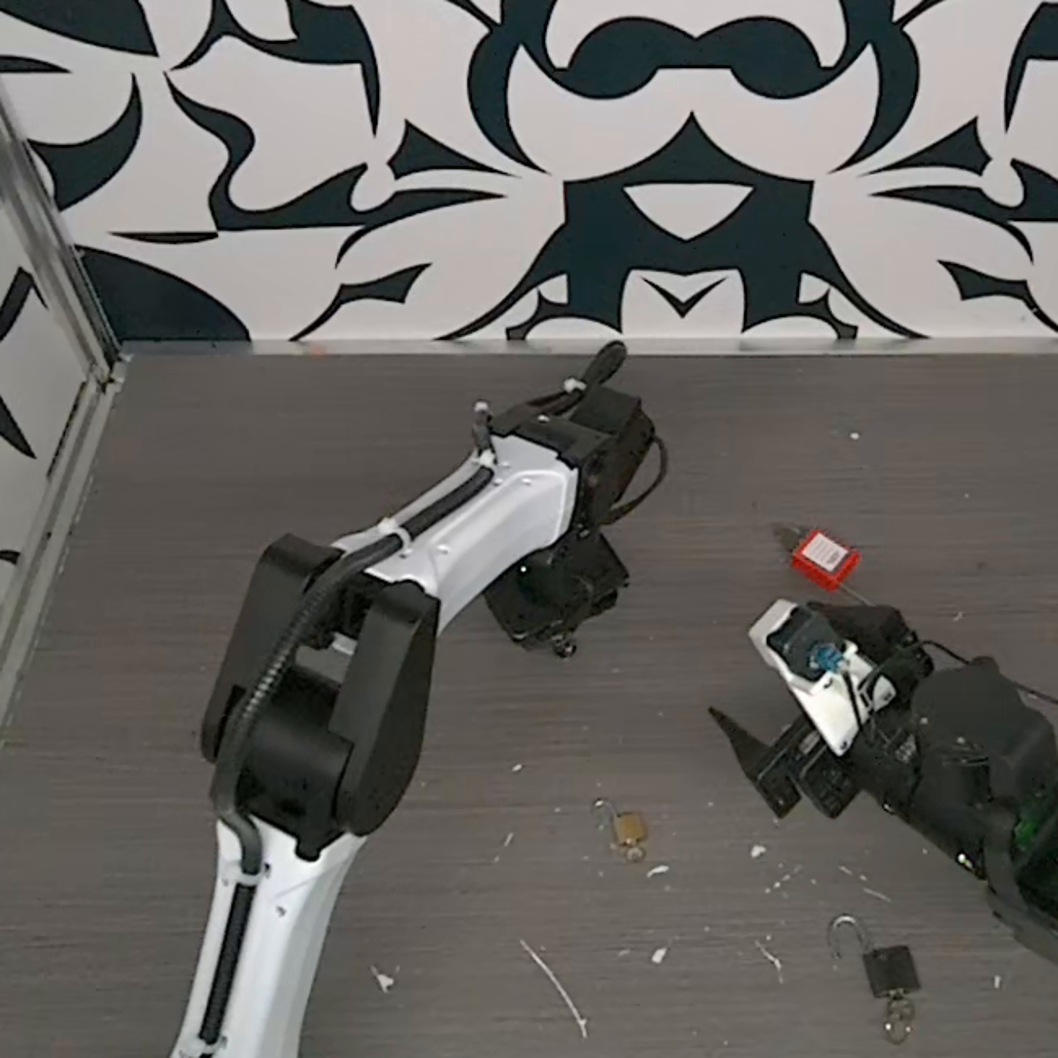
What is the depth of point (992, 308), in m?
1.265
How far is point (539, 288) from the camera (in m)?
1.239
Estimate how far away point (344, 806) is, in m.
0.583
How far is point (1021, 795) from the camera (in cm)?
62.7
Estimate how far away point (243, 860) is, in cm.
60.7
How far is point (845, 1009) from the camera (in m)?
0.850
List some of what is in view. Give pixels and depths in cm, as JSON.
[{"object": "black padlock", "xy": [894, 975], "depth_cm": 85.1}]
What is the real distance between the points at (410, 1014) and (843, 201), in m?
0.787
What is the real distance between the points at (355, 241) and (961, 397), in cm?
61.8
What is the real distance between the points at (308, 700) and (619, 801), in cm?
39.6
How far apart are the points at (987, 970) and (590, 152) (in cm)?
74.8
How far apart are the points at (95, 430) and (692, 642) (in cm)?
64.1
